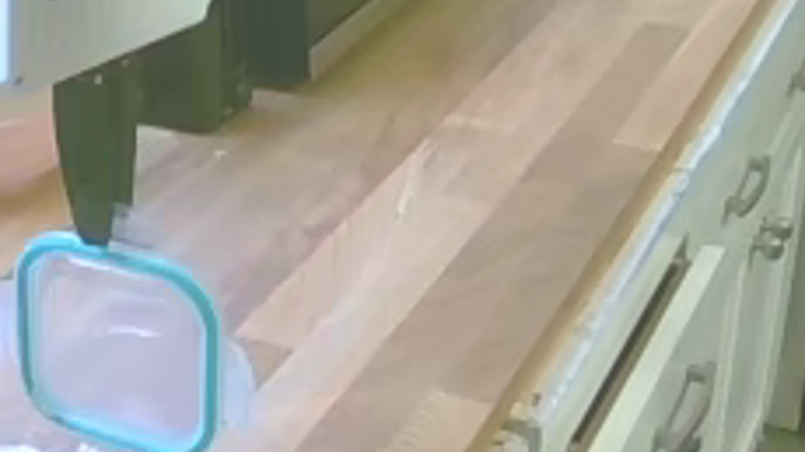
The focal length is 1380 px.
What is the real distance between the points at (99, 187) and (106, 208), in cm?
1.2
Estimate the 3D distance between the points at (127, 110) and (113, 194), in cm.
4.4
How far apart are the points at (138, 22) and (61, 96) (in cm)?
5.4
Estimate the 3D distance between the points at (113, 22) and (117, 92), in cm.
4.2
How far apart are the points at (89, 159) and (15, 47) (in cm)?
10.9
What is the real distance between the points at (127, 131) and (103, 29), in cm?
6.9
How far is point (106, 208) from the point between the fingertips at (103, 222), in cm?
1.9
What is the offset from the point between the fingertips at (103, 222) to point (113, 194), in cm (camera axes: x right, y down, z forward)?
0.7, -1.5, -1.4
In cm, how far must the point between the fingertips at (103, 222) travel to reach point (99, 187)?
2.9
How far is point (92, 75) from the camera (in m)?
0.678
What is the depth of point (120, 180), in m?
0.716
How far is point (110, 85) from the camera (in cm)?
69.4
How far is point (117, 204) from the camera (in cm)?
71.6
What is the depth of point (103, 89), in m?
0.689
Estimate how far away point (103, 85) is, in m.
0.688
